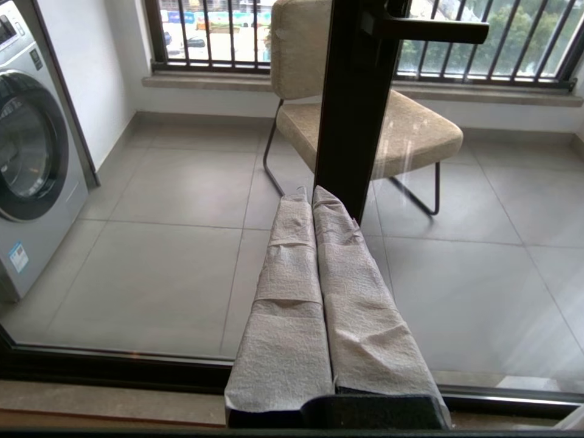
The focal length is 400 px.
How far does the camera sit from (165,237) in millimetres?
1503

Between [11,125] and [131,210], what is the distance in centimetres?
55.2

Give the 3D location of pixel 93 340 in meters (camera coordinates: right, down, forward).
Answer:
(-0.611, 0.377, 1.191)

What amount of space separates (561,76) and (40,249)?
2362 mm

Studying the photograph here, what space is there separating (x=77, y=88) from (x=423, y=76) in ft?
4.971

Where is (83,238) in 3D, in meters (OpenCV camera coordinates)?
(-0.792, 0.077, 1.478)

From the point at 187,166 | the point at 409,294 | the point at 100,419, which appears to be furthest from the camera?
the point at 187,166

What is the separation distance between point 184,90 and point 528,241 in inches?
64.94

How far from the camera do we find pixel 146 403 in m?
1.030

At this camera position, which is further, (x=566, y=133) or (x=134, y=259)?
(x=566, y=133)

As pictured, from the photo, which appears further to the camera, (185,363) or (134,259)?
(134,259)

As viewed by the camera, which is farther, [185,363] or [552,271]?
[552,271]

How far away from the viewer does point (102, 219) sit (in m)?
1.554

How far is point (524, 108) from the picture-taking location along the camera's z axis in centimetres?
196.4

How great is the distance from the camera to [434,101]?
6.395ft

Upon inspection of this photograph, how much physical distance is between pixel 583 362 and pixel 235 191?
1339mm

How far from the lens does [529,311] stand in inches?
52.43

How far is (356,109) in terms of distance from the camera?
52.6 centimetres

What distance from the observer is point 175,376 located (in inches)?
41.79

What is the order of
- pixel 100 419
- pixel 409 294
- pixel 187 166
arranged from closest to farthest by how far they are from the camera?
1. pixel 100 419
2. pixel 409 294
3. pixel 187 166

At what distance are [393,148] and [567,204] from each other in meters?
0.919

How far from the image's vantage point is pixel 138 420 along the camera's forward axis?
0.991m

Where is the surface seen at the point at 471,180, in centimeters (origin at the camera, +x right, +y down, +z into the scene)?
(79.7, -16.5, 179.6)
